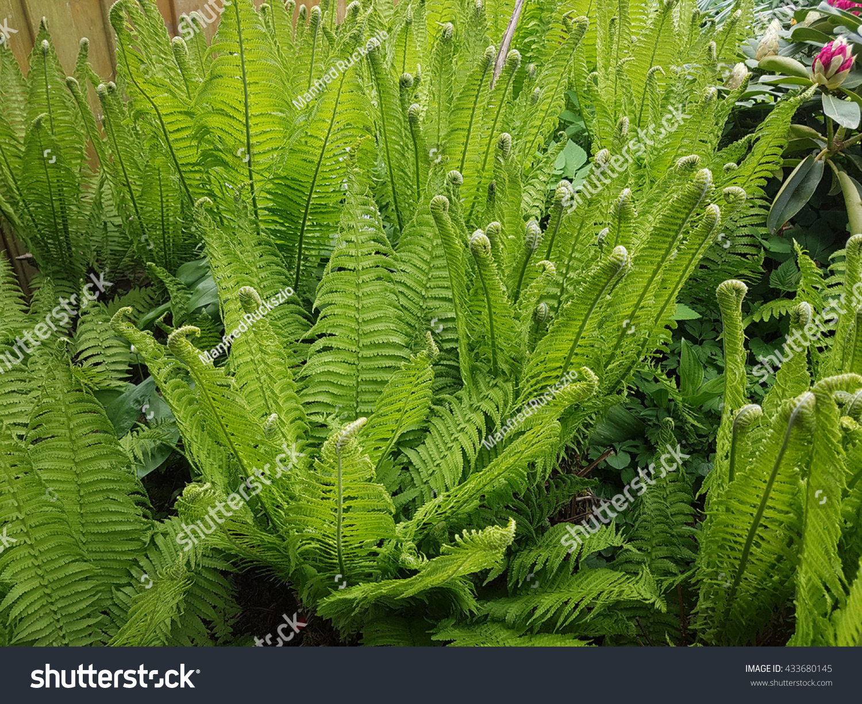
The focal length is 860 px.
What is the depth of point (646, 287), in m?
1.04
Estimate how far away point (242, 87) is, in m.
1.19
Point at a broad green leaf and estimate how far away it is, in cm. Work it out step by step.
Pixel: (795, 192)
Edge pixels: (769, 230), (818, 160)
Apparent span = √((818 − 769)² + (230 − 160)²) = 85 px
Physical span ≈ 14.4 cm
Depth = focal length × physical span / apparent span = 860 × 14.4 / 85 = 145.7 cm
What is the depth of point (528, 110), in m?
1.39
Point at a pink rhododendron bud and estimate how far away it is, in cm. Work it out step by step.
Pixel: (832, 64)
Edge pixels: (820, 84), (846, 39)
Apparent span = √((846 − 820)² + (84 − 39)²) = 52 px
Physical span ≈ 8.7 cm
Depth = focal length × physical span / apparent span = 860 × 8.7 / 52 = 143.9 cm
